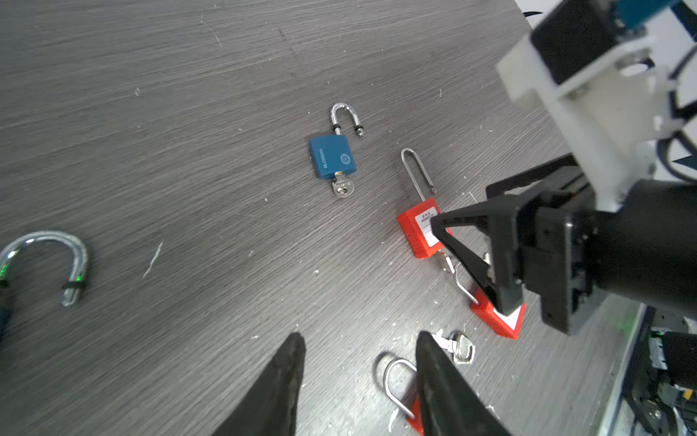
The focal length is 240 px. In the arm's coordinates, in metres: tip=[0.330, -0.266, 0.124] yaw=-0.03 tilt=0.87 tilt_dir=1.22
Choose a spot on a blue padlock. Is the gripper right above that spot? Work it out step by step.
Blue padlock: pixel (330, 150)
Where the gripper would land: (306, 325)
Error right in the image ≈ 0.011 m
Error up in the image ≈ 0.139 m
Image right, in the arm's axes = (cos(yaw), sin(yaw)) = (cos(-0.03), sin(-0.03)) = (1.000, -0.030)
Image up, in the arm's axes = (-sin(yaw), cos(yaw)) = (0.030, 1.000)
Move = error right × image right + error up × image up = 0.011 × (1.000, -0.030) + 0.139 × (0.030, 1.000) = (0.015, 0.139) m
Goal = tip + move = (0.330, -0.266) + (0.015, 0.139) = (0.345, -0.127) m
Length of the move = √(0.015² + 0.139²) = 0.140 m
Lined up (within 0.02 m)? 0.140 ≥ 0.02, so no
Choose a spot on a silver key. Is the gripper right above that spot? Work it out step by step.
Silver key: pixel (458, 346)
Where the gripper would land: (306, 325)
Error right in the image ≈ 0.146 m
Error up in the image ≈ -0.022 m
Image right, in the arm's axes = (cos(yaw), sin(yaw)) = (cos(-0.03), sin(-0.03)) = (1.000, -0.030)
Image up, in the arm's axes = (-sin(yaw), cos(yaw)) = (0.030, 1.000)
Move = error right × image right + error up × image up = 0.146 × (1.000, -0.030) + (-0.022) × (0.030, 1.000) = (0.145, -0.026) m
Goal = tip + move = (0.330, -0.266) + (0.145, -0.026) = (0.475, -0.292) m
Length of the move = √(0.145² + (-0.026)²) = 0.147 m
Lined up (within 0.02 m)? 0.147 ≥ 0.02, so no
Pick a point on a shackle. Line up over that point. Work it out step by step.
Shackle: pixel (337, 106)
Where the gripper would land: (306, 325)
Error right in the image ≈ 0.018 m
Error up in the image ≈ 0.192 m
Image right, in the arm's axes = (cos(yaw), sin(yaw)) = (cos(-0.03), sin(-0.03)) = (1.000, -0.030)
Image up, in the arm's axes = (-sin(yaw), cos(yaw)) = (0.030, 1.000)
Move = error right × image right + error up × image up = 0.018 × (1.000, -0.030) + 0.192 × (0.030, 1.000) = (0.024, 0.191) m
Goal = tip + move = (0.330, -0.266) + (0.024, 0.191) = (0.354, -0.075) m
Length of the move = √(0.024² + 0.191²) = 0.193 m
Lined up already (within 0.02 m)? 0.193 ≥ 0.02, so no
